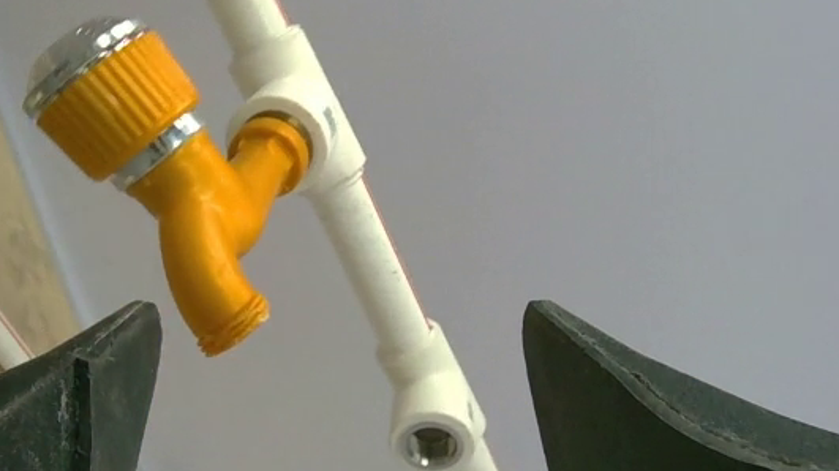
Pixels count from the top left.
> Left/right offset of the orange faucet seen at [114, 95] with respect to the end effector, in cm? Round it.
left: 5 centimeters
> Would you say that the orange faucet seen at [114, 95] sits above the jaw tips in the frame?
yes
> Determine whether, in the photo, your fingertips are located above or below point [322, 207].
below
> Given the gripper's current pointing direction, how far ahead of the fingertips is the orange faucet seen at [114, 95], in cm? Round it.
about 5 centimeters
